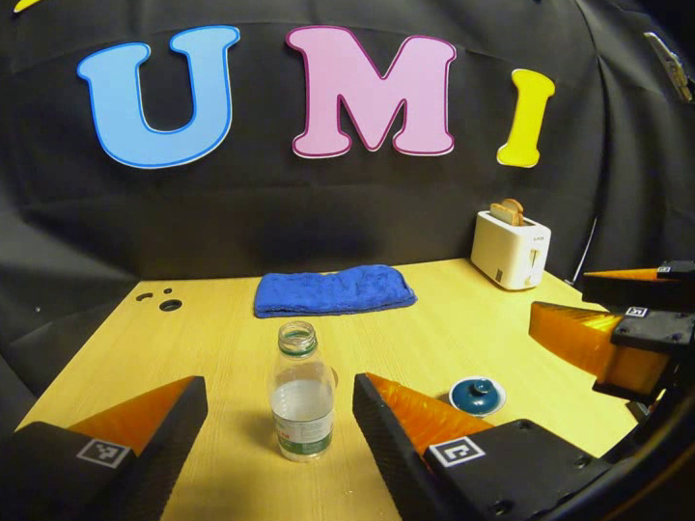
**Is the bottle @ (300,394) farther from the camera than the spot at pixel (432,314), or is it the other way around?
(A) the spot at pixel (432,314)
(B) the bottle @ (300,394)**
A

**distance camera the spot at pixel (87,222)
(A) 26.8 cm
(B) 48.9 cm**
B

**The spot at pixel (187,55) is it farther from camera than the spot at pixel (523,103)?
(A) No
(B) Yes**
A

**what depth is the spot at pixel (414,443) at
(A) 41.0 cm
(B) 8.9 cm
(C) 88.1 cm
(D) 19.1 cm**
B

**Taking the spot at pixel (181,422) as the closer one, how much farther is the spot at pixel (296,313)?
(A) 104.8 cm
(B) 49.4 cm**
B

**Using depth, how far is the bottle @ (300,394) from the spot at pixel (523,103)?
(A) 47.9 cm
(B) 15.7 cm
(C) 27.4 cm
(D) 83.6 cm**
D

**The spot at pixel (432,314) from the spot at pixel (414,443), distance?
(A) 12.4 cm
(B) 25.9 cm
(C) 53.8 cm**
C

